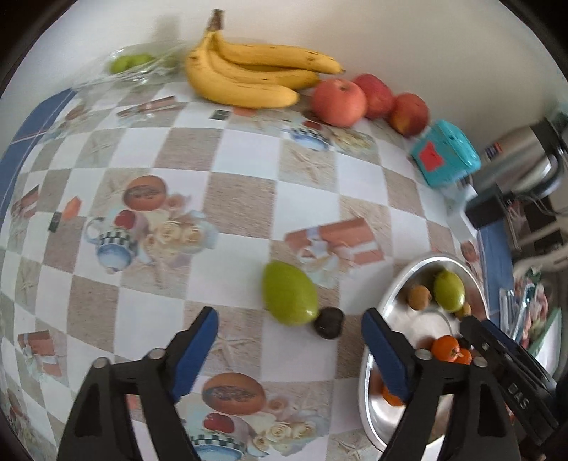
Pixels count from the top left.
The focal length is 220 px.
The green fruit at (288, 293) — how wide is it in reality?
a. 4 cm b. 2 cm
a
